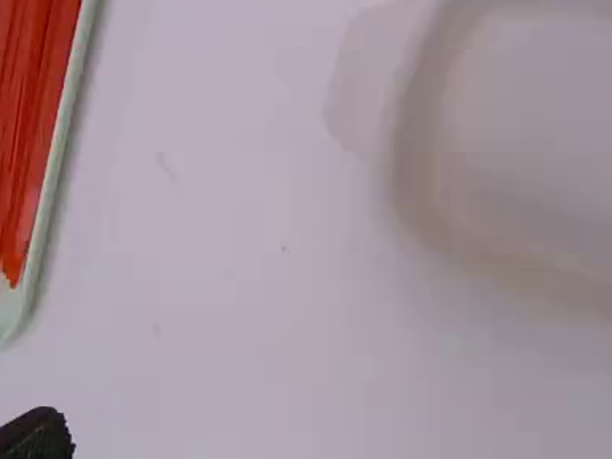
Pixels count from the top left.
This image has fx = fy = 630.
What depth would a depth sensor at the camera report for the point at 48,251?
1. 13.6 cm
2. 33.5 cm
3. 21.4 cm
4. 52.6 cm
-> 2
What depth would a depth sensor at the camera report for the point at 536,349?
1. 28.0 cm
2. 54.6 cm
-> 1
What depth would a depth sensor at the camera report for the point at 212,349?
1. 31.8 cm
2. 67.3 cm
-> 1
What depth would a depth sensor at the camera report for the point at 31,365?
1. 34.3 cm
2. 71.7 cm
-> 1
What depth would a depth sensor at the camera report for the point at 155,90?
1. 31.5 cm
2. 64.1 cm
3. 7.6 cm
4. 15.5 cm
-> 1
